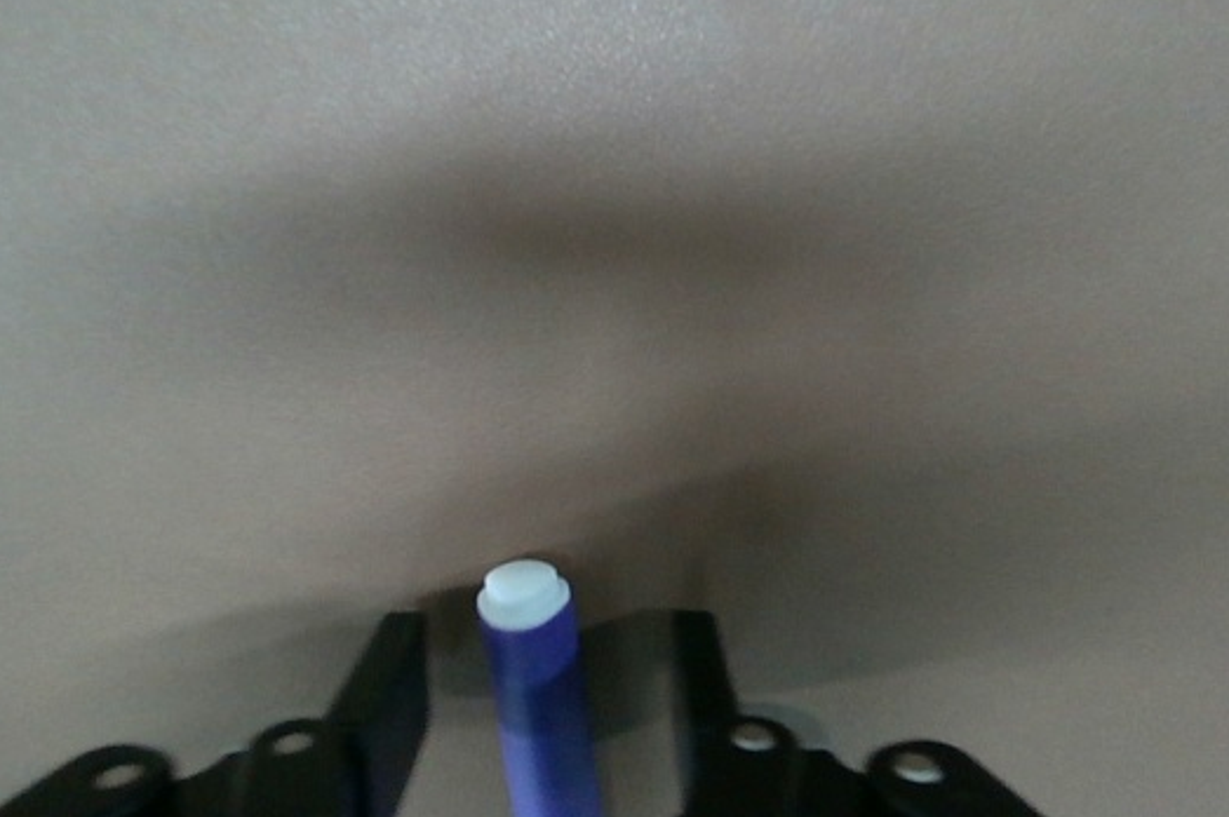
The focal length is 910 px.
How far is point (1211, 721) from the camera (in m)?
0.159
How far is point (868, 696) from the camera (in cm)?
15.8
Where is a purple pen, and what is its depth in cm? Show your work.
Location: (529, 625)
Endpoints: (502, 726), (585, 712)
Size in the image = √((585 - 502)² + (726 - 712)²) = 84 px
Real size ≈ 1.4 cm
Distance from the camera = focal length × real size / size in the image = 910 × 1.4 / 84 = 15.2 cm
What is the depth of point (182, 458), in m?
0.148
